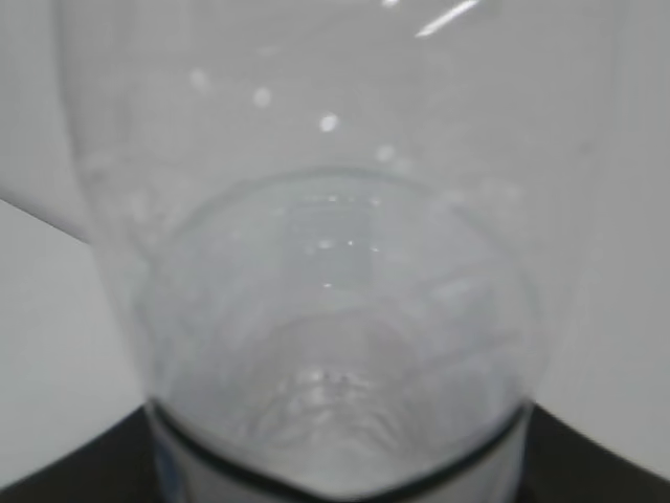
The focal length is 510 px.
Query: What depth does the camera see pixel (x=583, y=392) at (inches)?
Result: around 14.6 inches
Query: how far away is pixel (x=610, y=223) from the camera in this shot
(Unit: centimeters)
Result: around 32.3 centimeters
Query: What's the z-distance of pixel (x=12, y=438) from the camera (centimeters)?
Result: around 40.0 centimeters
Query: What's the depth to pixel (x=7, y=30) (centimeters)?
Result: around 37.4 centimeters
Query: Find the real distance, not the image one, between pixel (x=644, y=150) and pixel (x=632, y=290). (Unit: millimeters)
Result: around 90 millimeters
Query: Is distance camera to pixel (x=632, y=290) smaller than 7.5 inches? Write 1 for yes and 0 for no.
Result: 0
